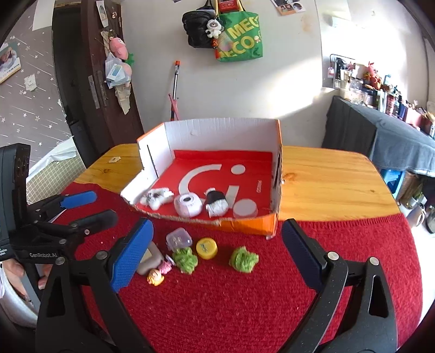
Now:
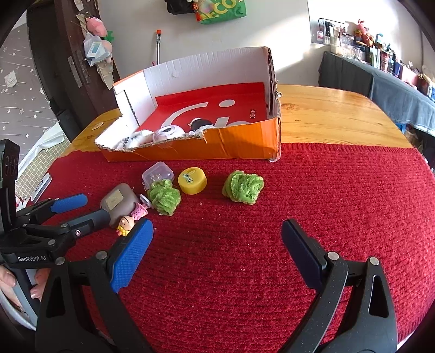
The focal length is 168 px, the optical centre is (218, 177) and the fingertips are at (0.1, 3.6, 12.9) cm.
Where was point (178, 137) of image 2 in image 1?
[199, 220]
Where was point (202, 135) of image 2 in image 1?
[219, 223]
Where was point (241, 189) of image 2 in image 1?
[242, 264]
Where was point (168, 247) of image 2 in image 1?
[187, 295]
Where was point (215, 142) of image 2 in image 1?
[227, 226]
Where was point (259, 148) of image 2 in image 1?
[259, 230]
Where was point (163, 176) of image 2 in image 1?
[183, 240]
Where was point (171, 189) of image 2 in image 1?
[191, 255]
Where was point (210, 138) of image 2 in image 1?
[223, 224]
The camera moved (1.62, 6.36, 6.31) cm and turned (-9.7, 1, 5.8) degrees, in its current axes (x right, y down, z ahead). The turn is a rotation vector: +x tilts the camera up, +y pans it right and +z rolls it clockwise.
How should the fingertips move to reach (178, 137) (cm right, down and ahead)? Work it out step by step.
In image 1: (199, 220)
Lens distortion: small
Without the rotation = (199, 220) rotated by (9.7, -1, -5.8) degrees = (200, 193)
Parallax in y = 193 − 137 = 56 px
Pixels from centre = 193 − 177 = 16 px
Depth = (focal length × move down − pixels from centre × move ahead) ÷ parallax = (168 × 6.36 − 16 × 6.31) ÷ 56 = (1068.48 − 100.96) ÷ 56 = 967.52 ÷ 56 = 17.3 cm
Right of the camera ≈ -4.3 cm
Down from the camera ≈ -4.3 cm
Offset = (right, down, depth) − fingertips = (-4.3, -4.3, 17.3) − (0.1, 3.6, 12.9) = (-4.4, -7.9, 4.4) cm
Between the fingers? no
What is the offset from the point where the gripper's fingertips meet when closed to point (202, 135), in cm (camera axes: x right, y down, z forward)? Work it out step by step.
In image 1: (219, 223)
Lens distortion: small
Without the rotation = (219, 223) rotated by (9.7, -1, -5.8) degrees = (219, 193)
Parallax in y = 193 − 135 = 58 px
Pixels from centre = 193 − 177 = 16 px
Depth = (focal length × move down − pixels from centre × move ahead) ÷ parallax = (168 × 6.36 − 16 × 6.31) ÷ 58 = (1068.48 − 100.96) ÷ 58 = 967.52 ÷ 58 = 16.7 cm
Right of the camera = (x − centre x) × depth ÷ focal length = (202 − 218) × 16.7 ÷ 168 = -1.6 cm
Down from the camera = (y − centre y) × depth ÷ focal length = (135 − 177) × 16.7 ÷ 168 = -4.2 cm
Offset = (right, down, depth) − fingertips = (-1.6, -4.2, 16.7) − (0.1, 3.6, 12.9) = (-1.7, -7.8, 3.8) cm
Between the fingers? no
